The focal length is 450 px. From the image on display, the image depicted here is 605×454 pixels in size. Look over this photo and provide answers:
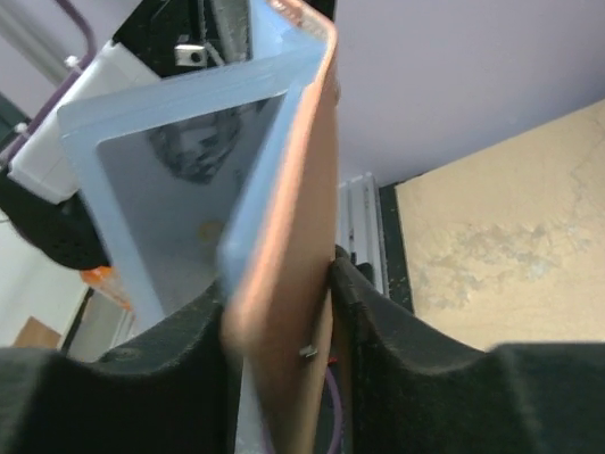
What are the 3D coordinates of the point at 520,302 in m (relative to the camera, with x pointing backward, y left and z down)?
(-0.496, -0.240, 0.083)

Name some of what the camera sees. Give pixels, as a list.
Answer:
- grey credit card [176, 200]

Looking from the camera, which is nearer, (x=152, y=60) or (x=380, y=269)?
(x=152, y=60)

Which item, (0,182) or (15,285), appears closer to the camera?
(0,182)

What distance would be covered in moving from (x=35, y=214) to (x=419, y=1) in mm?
504

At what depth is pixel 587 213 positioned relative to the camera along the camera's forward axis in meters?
0.517

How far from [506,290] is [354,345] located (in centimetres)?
49.3

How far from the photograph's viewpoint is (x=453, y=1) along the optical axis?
556 millimetres

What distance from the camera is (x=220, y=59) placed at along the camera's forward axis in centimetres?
20.3

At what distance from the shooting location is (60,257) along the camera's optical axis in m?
0.435

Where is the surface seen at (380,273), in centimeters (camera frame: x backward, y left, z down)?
(-63.5, -11.0, 6.6)

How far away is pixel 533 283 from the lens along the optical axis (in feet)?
1.644

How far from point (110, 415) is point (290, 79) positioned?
0.090 meters

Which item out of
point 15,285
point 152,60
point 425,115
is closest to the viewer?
point 152,60

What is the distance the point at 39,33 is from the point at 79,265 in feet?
1.260

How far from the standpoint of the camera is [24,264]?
2666 mm

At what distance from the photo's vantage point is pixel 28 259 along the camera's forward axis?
270.9cm

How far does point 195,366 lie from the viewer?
6.3cm
